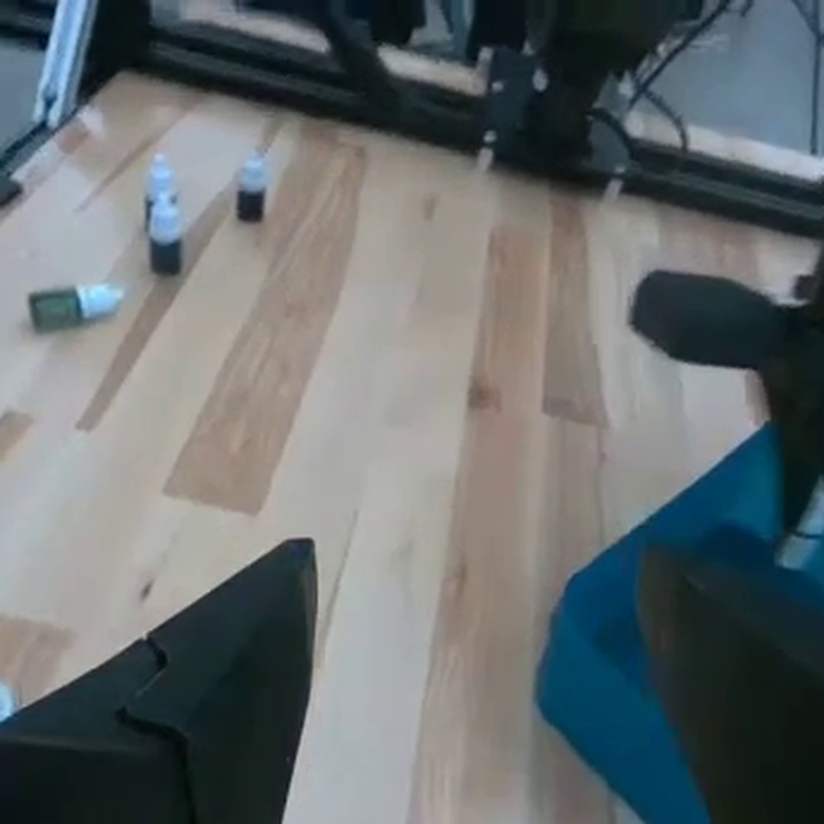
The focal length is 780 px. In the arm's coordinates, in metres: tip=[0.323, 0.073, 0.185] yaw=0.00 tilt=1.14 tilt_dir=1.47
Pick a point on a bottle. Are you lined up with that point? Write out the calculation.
Bottle: pixel (808, 512)
Where the gripper would land if lowered vertically: below the picture
Gap right in the picture ≈ 0.198 m
Gap up in the picture ≈ 0.147 m
Picture right, in the arm's axes = (cos(yaw), sin(yaw)) = (cos(0.00), sin(0.00)) = (1.000, 0.000)
Picture up, in the arm's axes = (-sin(yaw), cos(yaw)) = (0.000, 1.000)
Move = gap right × picture right + gap up × picture up = 0.198 × (1.000, 0.000) + 0.147 × (0.000, 1.000) = (0.198, 0.147) m
Target = tip + move = (0.323, 0.073) + (0.198, 0.147) = (0.521, 0.220) m
Length of the move = √(0.198² + 0.147²) = 0.247 m
Lined up (within 0.02 m)? 0.247 ≥ 0.02, so no
